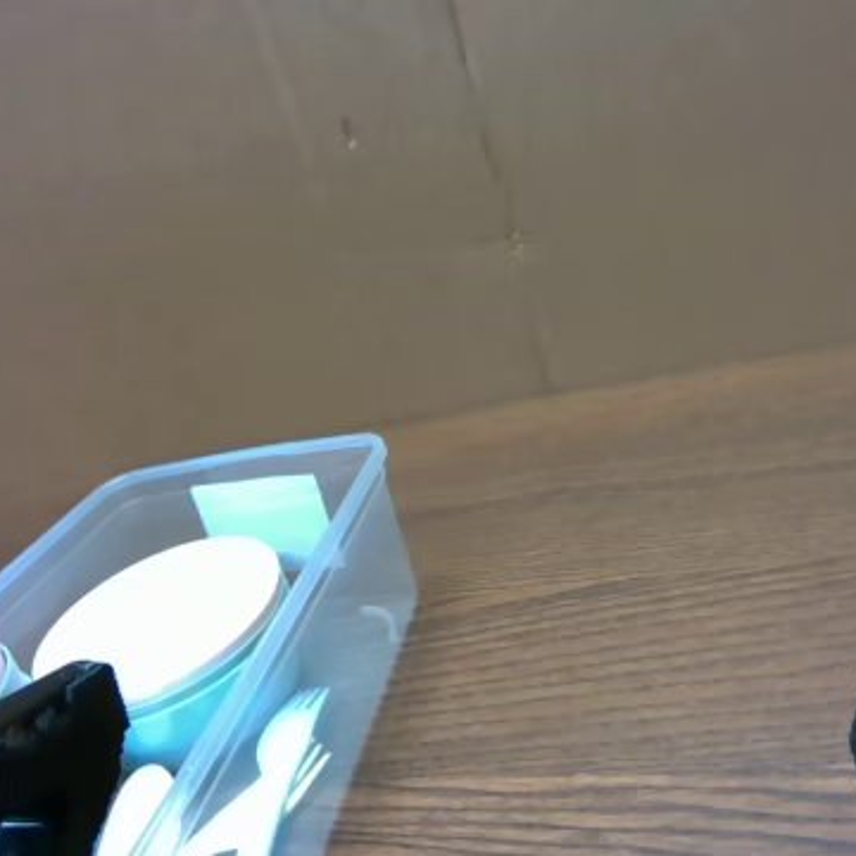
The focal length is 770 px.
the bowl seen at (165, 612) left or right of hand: Left
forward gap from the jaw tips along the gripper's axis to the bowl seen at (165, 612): 230 mm
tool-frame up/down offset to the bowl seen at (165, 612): Down: 167 mm
